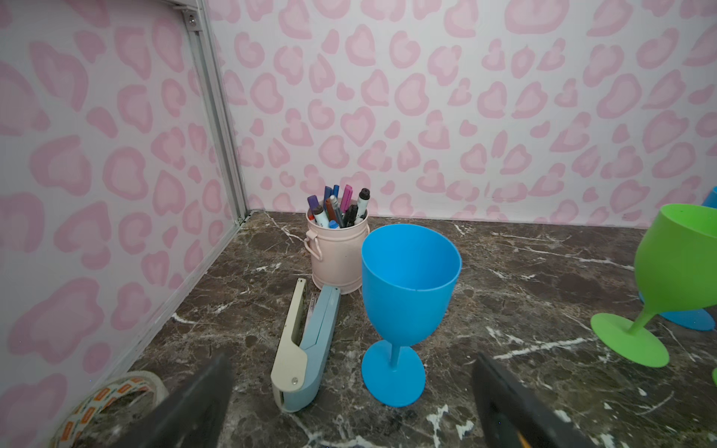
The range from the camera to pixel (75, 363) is 0.306 meters.
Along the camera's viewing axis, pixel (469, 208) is 0.607 meters out.
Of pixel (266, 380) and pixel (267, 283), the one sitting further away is pixel (267, 283).
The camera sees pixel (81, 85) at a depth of 0.300 meters.
